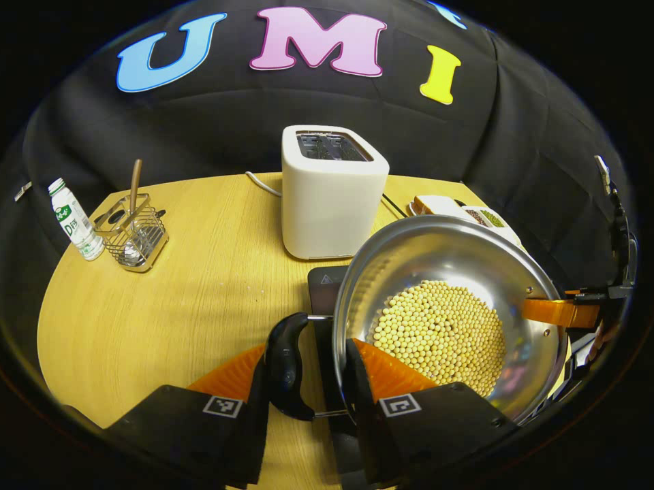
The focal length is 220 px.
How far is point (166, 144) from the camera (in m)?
0.46
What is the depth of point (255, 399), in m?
0.07
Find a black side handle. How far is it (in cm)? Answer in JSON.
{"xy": [287, 364], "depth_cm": 10.5}
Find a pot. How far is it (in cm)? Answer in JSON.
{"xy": [447, 327], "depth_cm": 18.7}
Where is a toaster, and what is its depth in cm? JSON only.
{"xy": [333, 194], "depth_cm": 23.6}
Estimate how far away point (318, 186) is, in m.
0.23
